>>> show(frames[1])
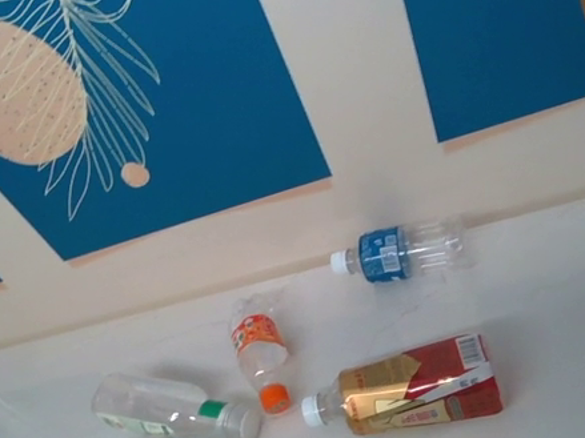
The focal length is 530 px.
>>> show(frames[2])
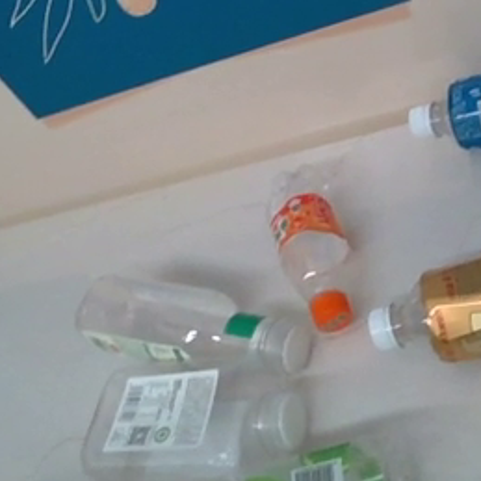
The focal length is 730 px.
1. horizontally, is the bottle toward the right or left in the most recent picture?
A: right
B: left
B
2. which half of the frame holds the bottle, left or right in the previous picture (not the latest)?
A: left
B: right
A
